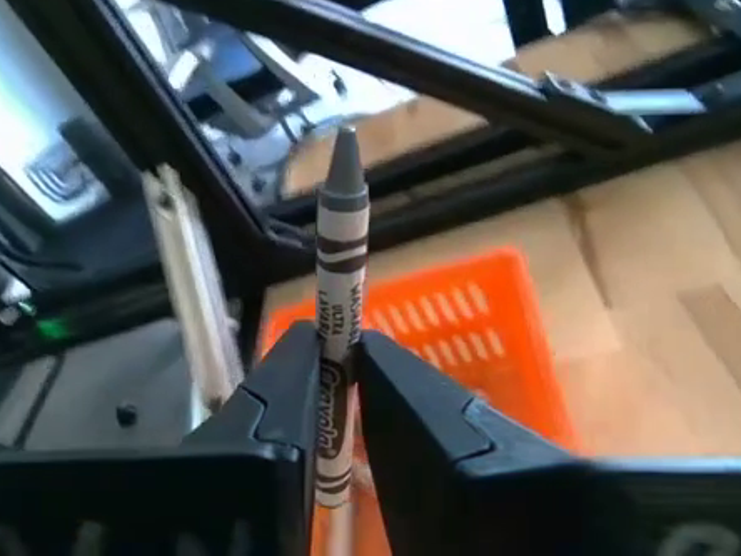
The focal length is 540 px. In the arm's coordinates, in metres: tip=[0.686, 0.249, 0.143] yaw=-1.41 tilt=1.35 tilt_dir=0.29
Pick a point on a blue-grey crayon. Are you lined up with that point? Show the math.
Blue-grey crayon: pixel (342, 222)
Spot straight below the gripper: (350, 349)
Gap right in the image: about 0.012 m
Gap up in the image: about -0.002 m
Image right, in the arm's axes = (cos(yaw), sin(yaw)) = (cos(-1.41), sin(-1.41)) = (0.160, -0.987)
Image up, in the arm's axes = (-sin(yaw), cos(yaw)) = (0.987, 0.160)
Move = gap right * image right + gap up * image up = 0.012 * (0.160, -0.987) + (-0.002) * (0.987, 0.160) = (0.000, -0.012) m
New position = tip + move = (0.686, 0.249) + (0.000, -0.012) = (0.686, 0.237) m
Length of the move = sqrt(0.000^2 + (-0.012)^2) = 0.012 m
Lined up (within 0.02 m)? 0.012 < 0.02, so yes
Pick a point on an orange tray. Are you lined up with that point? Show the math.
Orange tray: pixel (458, 311)
Spot straight below the gripper: (350, 349)
Gap right in the image: about 0.015 m
Gap up in the image: about 0.094 m
Image right, in the arm's axes = (cos(yaw), sin(yaw)) = (cos(-1.41), sin(-1.41)) = (0.160, -0.987)
Image up, in the arm's axes = (-sin(yaw), cos(yaw)) = (0.987, 0.160)
Move = gap right * image right + gap up * image up = 0.015 * (0.160, -0.987) + 0.094 * (0.987, 0.160) = (0.095, 0.000) m
New position = tip + move = (0.686, 0.249) + (0.095, 0.000) = (0.781, 0.249) m
Length of the move = sqrt(0.095^2 + 0.000^2) = 0.095 m
Lined up (within 0.02 m)? 0.095 >= 0.02, so no
